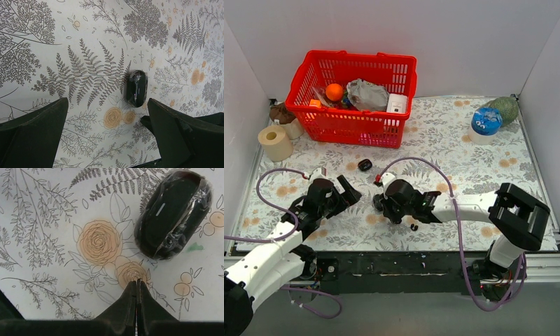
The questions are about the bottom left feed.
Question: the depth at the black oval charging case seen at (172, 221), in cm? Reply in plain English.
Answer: Relative to the camera, the black oval charging case seen at (172, 221) sits at a depth of 13.7 centimeters.

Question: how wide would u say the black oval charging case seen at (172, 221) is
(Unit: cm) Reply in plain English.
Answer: The real width of the black oval charging case seen at (172, 221) is roughly 3.8 centimeters.

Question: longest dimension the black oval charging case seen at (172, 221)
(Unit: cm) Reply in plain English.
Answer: The overall length of the black oval charging case seen at (172, 221) works out to 6.4 centimeters.

